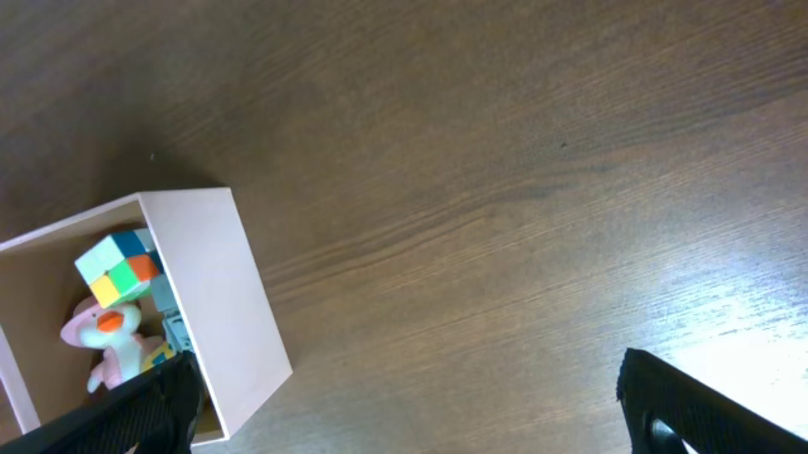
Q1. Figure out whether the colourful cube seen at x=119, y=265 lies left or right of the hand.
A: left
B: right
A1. A

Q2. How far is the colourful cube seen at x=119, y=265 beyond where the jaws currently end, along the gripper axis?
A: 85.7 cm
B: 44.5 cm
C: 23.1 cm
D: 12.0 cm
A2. C

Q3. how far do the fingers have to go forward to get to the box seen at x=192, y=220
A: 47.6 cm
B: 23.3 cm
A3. B

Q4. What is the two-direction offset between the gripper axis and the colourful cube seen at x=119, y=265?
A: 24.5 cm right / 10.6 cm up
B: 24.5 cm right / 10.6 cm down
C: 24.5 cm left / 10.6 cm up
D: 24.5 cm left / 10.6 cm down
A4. D

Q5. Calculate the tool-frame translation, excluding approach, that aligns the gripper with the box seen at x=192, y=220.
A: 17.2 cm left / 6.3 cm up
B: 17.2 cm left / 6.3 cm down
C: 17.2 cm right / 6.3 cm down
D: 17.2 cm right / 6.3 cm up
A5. B

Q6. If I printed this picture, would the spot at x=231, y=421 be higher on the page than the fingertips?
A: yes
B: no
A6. B

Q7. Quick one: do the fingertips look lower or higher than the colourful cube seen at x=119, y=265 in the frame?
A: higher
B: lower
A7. B

